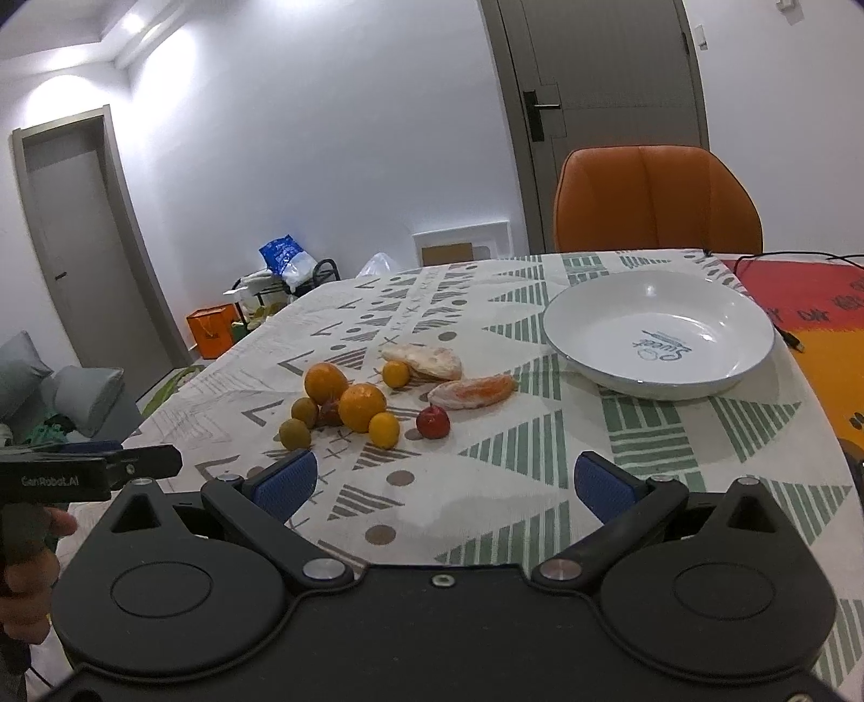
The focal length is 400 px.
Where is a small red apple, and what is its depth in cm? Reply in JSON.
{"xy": [433, 423], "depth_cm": 28.5}
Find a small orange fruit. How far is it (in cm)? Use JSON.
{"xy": [361, 400], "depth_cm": 30.1}
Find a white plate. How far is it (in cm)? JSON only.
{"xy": [658, 335], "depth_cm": 33.3}
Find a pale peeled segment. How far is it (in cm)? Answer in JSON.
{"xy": [439, 362], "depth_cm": 33.9}
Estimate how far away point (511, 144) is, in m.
1.540
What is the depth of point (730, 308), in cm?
30.3
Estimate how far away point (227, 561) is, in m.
0.053
